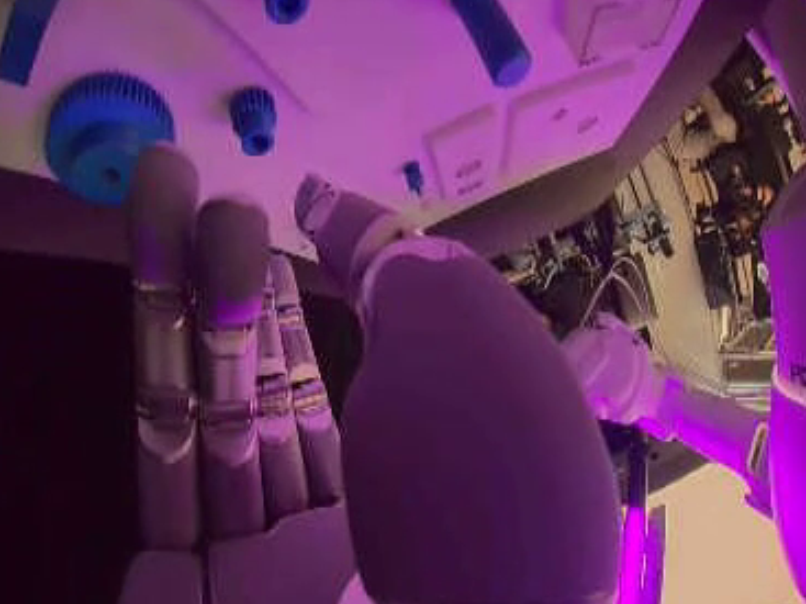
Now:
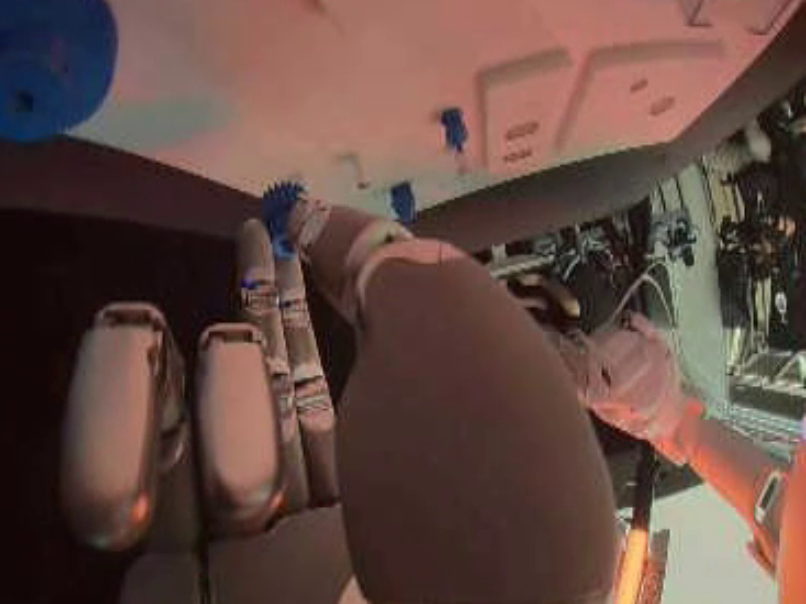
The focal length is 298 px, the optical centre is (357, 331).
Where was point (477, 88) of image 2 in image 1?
[426, 145]
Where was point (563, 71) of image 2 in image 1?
[492, 119]
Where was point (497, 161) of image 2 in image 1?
[453, 195]
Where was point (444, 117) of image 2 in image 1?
[404, 168]
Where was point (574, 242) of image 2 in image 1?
[551, 252]
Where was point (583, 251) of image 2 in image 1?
[560, 259]
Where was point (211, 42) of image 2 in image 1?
[234, 138]
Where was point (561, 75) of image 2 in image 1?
[491, 122]
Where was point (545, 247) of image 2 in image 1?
[526, 260]
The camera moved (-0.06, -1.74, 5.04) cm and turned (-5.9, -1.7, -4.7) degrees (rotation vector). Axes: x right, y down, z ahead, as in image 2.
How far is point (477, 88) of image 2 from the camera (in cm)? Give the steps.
In image 1: (426, 145)
Lens distortion: too large to triangulate
Depth ≈ 14.1 cm
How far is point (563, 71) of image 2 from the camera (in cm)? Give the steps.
In image 1: (492, 119)
Lens distortion: too large to triangulate
Depth ≈ 11.6 cm
